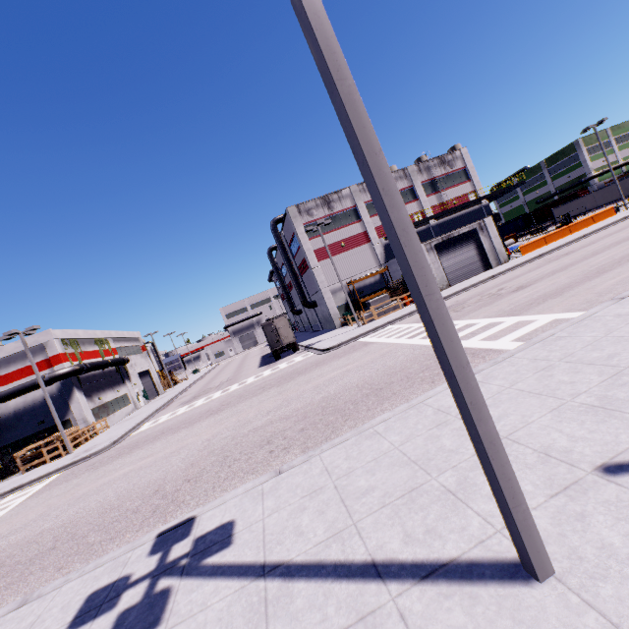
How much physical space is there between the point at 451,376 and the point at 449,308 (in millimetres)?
19094

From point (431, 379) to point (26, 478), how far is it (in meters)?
26.8

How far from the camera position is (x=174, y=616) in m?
3.98

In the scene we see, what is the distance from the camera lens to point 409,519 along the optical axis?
157 inches

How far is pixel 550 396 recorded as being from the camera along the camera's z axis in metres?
5.37

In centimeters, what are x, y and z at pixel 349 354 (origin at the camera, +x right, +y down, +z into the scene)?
(207, 236, 1864)

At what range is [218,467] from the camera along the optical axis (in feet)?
30.3

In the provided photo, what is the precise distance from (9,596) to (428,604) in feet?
30.3

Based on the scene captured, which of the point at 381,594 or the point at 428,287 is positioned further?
the point at 381,594

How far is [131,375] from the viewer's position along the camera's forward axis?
142 feet

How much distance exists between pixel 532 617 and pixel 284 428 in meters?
8.27

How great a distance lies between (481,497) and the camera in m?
3.85

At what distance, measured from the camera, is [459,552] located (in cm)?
326

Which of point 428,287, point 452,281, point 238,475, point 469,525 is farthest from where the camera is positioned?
point 452,281

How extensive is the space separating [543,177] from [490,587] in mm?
95703

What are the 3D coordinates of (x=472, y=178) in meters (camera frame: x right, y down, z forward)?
(20.22, -17.45, 40.31)

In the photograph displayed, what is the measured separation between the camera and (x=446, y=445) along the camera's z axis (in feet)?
17.1

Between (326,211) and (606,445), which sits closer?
(606,445)

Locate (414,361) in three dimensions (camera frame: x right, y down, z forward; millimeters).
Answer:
(3729, 1745, 11758)

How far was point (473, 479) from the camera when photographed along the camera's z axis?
4211 millimetres

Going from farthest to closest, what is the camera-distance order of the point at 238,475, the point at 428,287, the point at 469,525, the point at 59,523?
the point at 59,523 > the point at 238,475 > the point at 469,525 > the point at 428,287

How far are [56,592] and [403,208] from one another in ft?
28.0

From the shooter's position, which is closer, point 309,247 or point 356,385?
point 356,385
